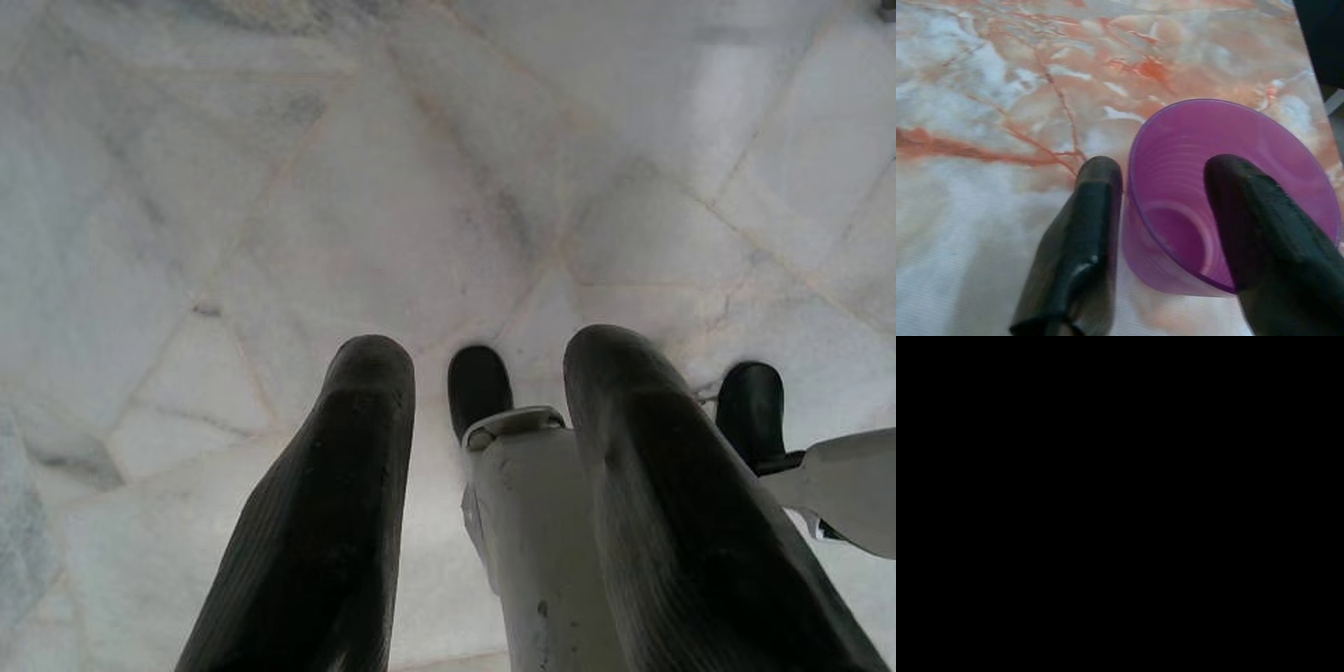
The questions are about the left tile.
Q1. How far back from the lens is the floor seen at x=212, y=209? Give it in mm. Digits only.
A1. 650

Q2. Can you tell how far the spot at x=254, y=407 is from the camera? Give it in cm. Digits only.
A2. 67

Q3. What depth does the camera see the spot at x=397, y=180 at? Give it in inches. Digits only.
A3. 26

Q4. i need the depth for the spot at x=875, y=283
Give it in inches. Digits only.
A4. 26

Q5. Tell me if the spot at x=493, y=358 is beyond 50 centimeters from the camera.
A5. yes

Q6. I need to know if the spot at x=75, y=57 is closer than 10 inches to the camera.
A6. no

